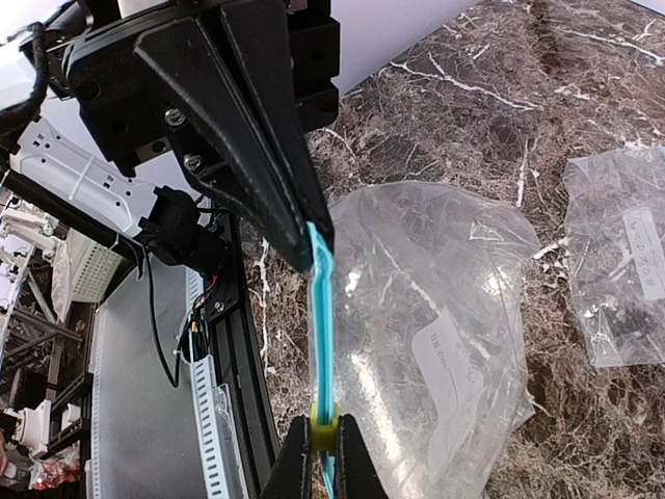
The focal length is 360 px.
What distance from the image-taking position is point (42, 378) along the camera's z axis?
2.19 metres

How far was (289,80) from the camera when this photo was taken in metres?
0.08

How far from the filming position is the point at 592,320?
214 mm

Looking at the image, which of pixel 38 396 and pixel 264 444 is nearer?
pixel 264 444

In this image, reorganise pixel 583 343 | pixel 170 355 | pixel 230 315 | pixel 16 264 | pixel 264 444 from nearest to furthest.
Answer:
pixel 583 343 → pixel 264 444 → pixel 230 315 → pixel 170 355 → pixel 16 264

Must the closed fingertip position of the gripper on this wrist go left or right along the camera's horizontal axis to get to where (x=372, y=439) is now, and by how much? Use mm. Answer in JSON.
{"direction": "right", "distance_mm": 41}

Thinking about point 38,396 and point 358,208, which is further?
point 38,396

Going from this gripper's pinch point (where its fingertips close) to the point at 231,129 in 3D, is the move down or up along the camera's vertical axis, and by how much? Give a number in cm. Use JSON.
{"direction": "up", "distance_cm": 8.0}

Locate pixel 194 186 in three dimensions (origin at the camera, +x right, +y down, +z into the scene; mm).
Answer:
(-48, -24, 128)

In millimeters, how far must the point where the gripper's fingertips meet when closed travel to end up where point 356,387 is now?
216

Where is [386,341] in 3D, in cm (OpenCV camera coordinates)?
(5.6, 8.2, 30.9)

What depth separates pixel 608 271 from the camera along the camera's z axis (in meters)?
0.22

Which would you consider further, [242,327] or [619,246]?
[242,327]

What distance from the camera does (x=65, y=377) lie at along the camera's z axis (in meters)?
2.53

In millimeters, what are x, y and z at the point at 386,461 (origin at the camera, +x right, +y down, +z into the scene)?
(51, 171, 252)

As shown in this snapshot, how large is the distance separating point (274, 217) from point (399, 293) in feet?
0.88

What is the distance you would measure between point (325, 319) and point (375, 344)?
244 millimetres

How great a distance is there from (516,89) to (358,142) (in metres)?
0.22

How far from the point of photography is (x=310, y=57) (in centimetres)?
12.8

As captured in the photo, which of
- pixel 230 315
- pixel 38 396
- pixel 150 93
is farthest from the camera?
pixel 38 396

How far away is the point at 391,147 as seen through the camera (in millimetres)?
433

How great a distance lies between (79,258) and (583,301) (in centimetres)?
90.3

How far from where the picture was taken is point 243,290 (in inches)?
18.49

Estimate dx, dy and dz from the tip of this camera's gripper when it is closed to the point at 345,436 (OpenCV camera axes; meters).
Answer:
(0.005, -0.006, -0.014)

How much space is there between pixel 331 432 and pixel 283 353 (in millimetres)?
307

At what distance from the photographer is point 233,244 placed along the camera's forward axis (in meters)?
0.53

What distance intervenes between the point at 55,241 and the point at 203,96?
132.4 cm
